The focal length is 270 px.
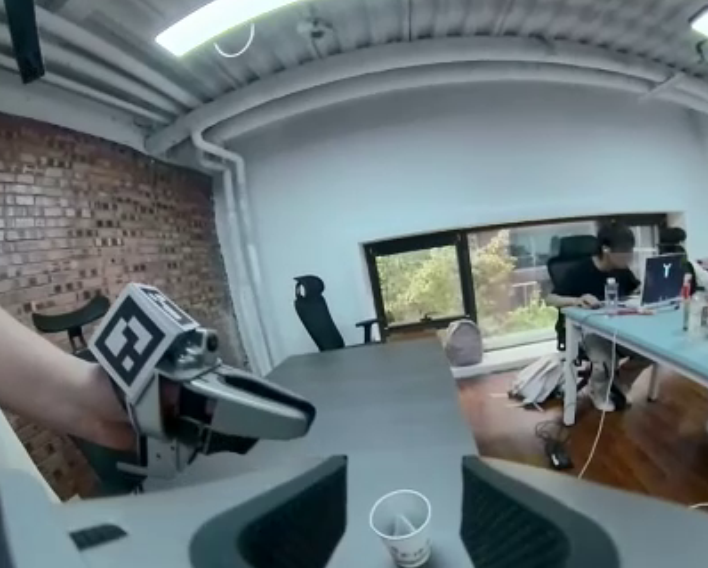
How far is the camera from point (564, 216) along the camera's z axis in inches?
77.94

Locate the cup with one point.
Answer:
(404, 535)

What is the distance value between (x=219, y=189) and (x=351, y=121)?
137.8 cm

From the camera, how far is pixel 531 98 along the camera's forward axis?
192.1 centimetres

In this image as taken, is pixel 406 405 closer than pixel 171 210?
Yes

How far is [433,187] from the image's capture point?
2.172m

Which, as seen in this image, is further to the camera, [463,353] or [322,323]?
[463,353]

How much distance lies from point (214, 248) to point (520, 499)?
281.2cm

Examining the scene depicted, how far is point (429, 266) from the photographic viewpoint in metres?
2.398

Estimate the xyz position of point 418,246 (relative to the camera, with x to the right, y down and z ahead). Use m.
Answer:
(0.576, -0.346, 2.379)

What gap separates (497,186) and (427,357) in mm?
1838

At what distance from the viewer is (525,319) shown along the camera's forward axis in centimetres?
229.1

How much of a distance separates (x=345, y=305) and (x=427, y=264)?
0.831 metres

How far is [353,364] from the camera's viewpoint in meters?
1.089

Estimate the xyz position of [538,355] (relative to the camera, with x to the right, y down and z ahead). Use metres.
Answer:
(1.665, 0.623, 2.021)

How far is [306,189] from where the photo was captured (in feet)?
7.746

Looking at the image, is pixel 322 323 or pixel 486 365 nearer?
pixel 322 323

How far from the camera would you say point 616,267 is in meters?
1.139
